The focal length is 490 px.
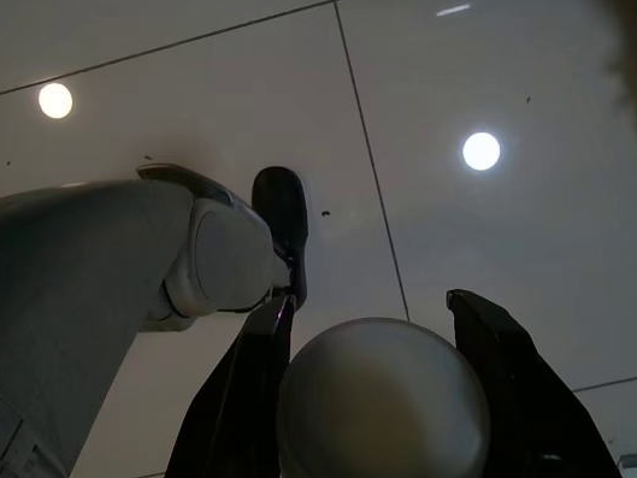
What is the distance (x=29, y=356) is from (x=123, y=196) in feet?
0.325

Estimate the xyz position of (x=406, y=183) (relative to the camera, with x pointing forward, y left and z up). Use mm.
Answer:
(605, -110, 70)

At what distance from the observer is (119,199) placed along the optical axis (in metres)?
0.212

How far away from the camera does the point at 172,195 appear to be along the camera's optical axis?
0.832ft

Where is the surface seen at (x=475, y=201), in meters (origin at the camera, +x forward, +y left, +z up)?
(0.600, -0.196, 0.047)

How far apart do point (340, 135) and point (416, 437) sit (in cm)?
55.1

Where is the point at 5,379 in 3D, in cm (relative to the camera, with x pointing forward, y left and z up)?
(12.2, 7.7, -3.4)

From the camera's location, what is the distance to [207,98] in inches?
23.92

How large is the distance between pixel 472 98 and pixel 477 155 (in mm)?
70

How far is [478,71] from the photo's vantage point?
0.571 m

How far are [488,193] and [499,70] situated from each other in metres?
0.148

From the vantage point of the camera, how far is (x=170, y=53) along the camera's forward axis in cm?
60.2

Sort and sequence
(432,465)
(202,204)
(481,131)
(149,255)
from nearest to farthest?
(432,465) < (149,255) < (202,204) < (481,131)

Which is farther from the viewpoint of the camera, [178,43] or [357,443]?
[178,43]

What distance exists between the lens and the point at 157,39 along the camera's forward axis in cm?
60.1

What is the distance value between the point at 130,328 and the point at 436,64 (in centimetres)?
50.6

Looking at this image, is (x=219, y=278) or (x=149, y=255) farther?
(x=219, y=278)

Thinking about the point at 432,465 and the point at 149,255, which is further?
the point at 149,255

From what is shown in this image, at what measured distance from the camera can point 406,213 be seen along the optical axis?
0.611 meters

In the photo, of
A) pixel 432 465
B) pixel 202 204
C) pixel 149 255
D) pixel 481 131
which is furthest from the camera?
pixel 481 131

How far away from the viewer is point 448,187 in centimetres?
60.0

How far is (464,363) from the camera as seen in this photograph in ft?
0.284

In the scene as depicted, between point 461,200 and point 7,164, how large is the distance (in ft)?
1.949
